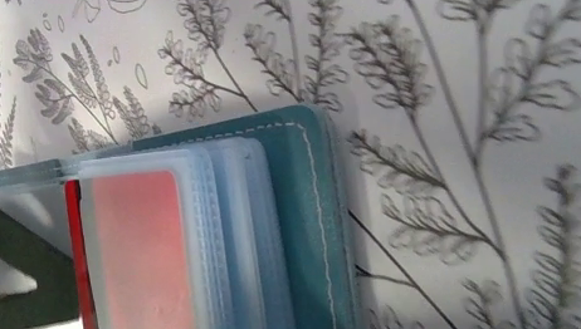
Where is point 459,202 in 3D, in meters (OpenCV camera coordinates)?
(0.023, 0.006, 0.080)

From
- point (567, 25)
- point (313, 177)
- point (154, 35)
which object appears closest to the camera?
point (567, 25)

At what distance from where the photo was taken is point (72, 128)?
0.160m

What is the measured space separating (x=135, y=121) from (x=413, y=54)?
0.078 meters

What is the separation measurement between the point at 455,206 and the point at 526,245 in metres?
0.010

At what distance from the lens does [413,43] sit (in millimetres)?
83

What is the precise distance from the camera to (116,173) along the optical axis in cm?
11.7

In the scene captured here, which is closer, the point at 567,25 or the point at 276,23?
the point at 567,25

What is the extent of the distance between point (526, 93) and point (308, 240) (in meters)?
0.040

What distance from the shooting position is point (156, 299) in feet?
0.372

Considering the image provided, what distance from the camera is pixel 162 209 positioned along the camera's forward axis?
4.24 inches

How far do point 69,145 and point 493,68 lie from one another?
5.09 inches

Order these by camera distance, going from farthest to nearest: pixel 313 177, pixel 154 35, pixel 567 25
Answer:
pixel 154 35 > pixel 313 177 > pixel 567 25

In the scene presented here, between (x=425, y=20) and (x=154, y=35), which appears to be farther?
(x=154, y=35)

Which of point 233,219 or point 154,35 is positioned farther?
point 154,35

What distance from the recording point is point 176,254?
0.348ft

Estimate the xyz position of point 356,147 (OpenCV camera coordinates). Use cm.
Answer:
(1.0, -0.3, 9.1)

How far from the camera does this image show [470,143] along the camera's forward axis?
7.8cm

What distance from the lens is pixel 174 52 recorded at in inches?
4.78

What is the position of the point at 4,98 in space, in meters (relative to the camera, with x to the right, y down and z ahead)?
(-0.111, -0.026, 0.197)

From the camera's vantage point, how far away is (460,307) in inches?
3.19

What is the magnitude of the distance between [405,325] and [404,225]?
1.6cm

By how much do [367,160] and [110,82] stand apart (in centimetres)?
8.3
